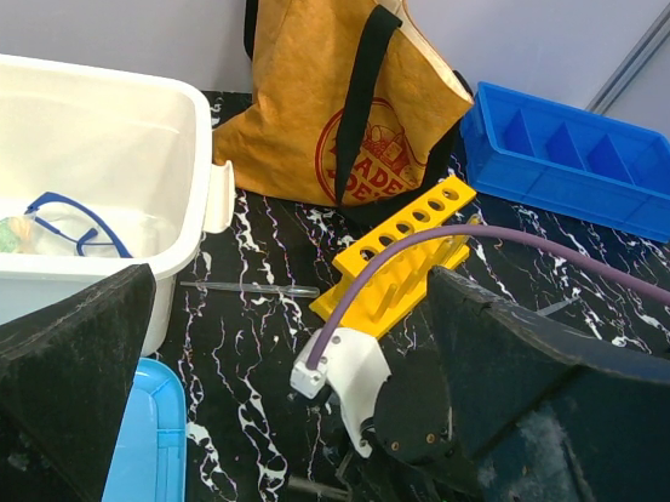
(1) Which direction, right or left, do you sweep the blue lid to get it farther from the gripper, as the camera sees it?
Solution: Left
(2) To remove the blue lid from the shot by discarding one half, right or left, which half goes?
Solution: Left
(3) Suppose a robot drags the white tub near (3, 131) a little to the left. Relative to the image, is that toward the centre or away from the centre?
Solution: Away from the centre
